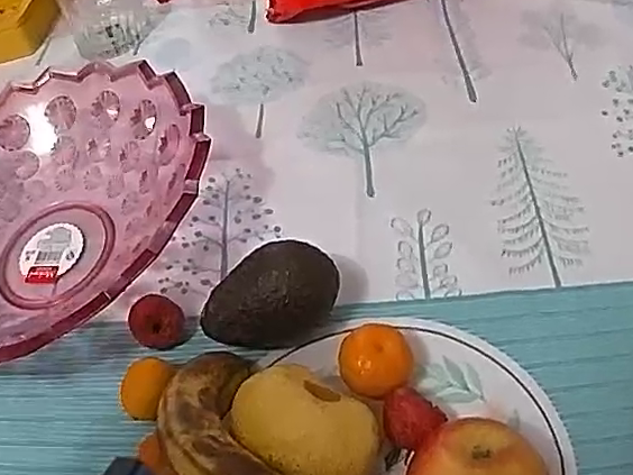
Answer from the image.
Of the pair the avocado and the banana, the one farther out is the avocado.
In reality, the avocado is 7.7cm wide.
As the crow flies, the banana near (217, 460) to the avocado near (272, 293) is 11.2cm.
